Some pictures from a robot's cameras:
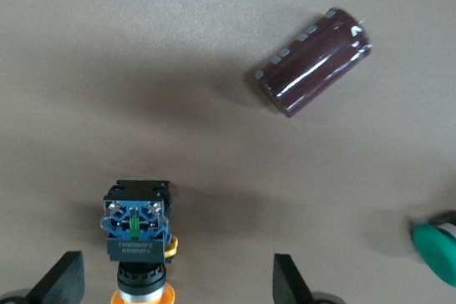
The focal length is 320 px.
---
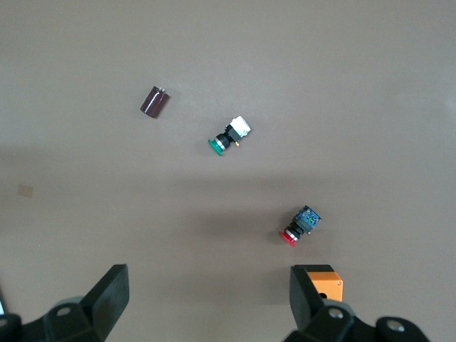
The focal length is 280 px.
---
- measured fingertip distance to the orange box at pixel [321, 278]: 424 millimeters
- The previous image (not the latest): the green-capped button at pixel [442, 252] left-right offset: 150 millimeters right
